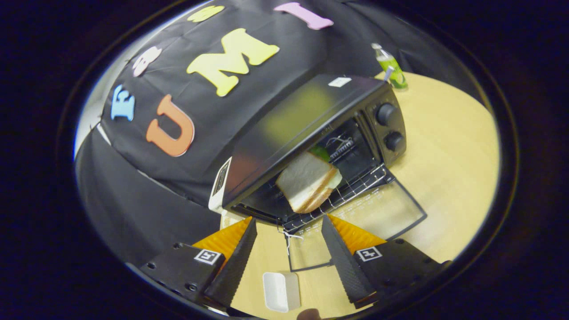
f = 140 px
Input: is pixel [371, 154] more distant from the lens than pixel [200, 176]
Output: no
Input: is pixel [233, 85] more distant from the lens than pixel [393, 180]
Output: yes
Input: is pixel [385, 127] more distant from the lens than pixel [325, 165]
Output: no
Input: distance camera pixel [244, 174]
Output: 0.228 meters
